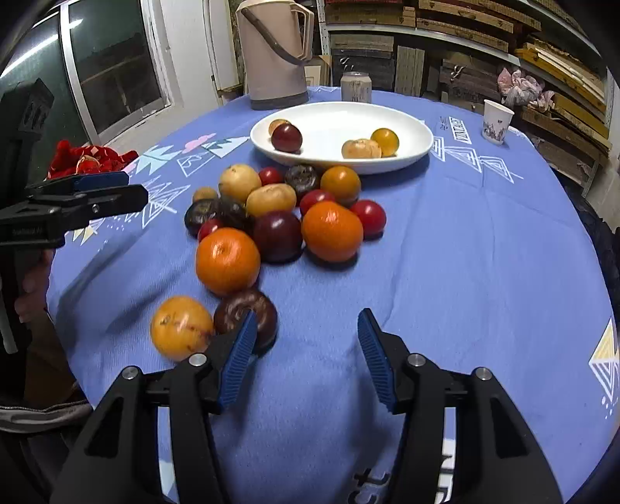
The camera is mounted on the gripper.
camera distance the surface at x=482, y=283 minus the surface at x=459, y=392	9 cm
the surface at x=173, y=356 distance from viewpoint	12 cm
the surface at x=482, y=283–the surface at x=446, y=344 distance	7 cm
